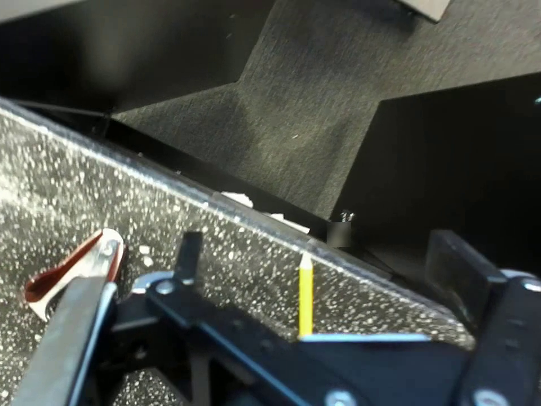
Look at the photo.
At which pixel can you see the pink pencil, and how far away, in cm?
This photo doesn't show any pink pencil.
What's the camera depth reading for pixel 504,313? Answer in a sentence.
It's roughly 10.1 centimetres from the lens.
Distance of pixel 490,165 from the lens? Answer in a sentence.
I'd say 57.2 centimetres.
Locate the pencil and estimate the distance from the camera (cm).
305,298, 25.9 centimetres
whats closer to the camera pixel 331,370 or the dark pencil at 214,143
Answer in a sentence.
This photo doesn't show any dark pencil.
